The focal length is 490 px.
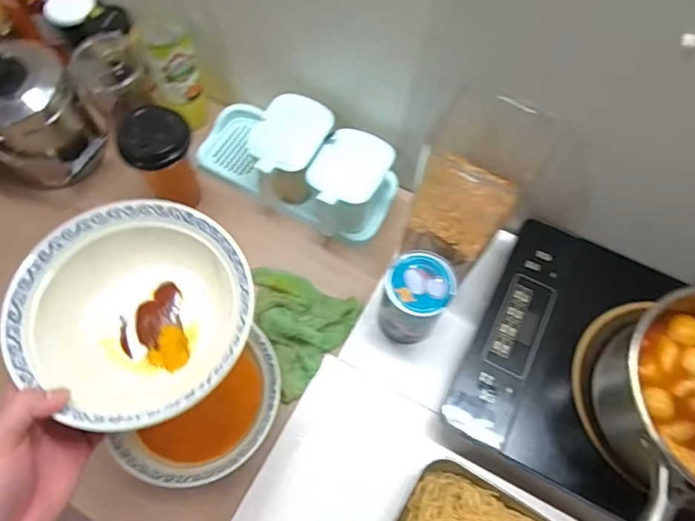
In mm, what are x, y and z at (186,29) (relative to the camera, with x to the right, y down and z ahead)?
(-211, -304, 641)

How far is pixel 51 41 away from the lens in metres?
0.76

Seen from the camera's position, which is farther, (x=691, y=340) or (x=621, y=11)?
(x=621, y=11)

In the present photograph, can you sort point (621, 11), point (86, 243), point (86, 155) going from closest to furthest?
1. point (86, 243)
2. point (621, 11)
3. point (86, 155)

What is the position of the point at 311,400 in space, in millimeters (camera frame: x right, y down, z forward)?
(-43, 167, 584)

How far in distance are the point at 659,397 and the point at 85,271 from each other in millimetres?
533

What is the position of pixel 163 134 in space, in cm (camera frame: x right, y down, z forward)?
(-21.1, -14.5, 56.0)

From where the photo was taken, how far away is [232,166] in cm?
71.9

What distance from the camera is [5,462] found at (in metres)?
0.32

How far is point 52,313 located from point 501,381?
0.44 m

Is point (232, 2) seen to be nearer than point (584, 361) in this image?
No

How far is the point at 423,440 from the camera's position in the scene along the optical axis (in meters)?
0.58

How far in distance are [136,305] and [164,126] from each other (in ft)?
0.76

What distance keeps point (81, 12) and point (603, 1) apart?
27.13 inches

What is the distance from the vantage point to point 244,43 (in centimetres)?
67.0

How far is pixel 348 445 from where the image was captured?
57.8 cm

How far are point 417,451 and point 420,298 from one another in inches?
7.56

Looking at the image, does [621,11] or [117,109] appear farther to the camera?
[117,109]

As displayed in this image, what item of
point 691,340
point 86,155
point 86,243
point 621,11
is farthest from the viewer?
point 86,155

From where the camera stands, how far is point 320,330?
0.60m

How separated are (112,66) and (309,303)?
39.5 cm

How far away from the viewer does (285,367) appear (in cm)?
58.6

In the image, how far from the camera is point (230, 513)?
0.53 metres
